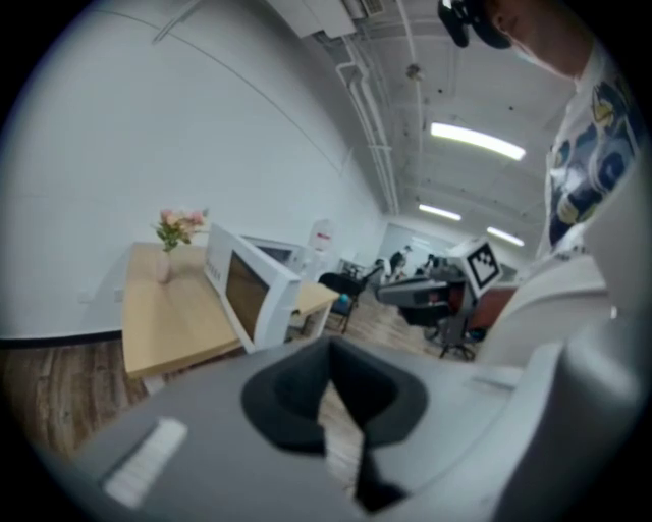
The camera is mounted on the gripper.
What's the distance from my viewpoint to pixel (222, 301)?
46 cm
So which is further, pixel (369, 178) or pixel (268, 175)?
pixel (369, 178)
If I'm looking through this camera, how far away is pixel (408, 217)?
514 cm
Where along the depth axis is pixel (449, 163), counting from the camera?
269 cm
Let me know the depth of pixel (413, 163).
340 cm
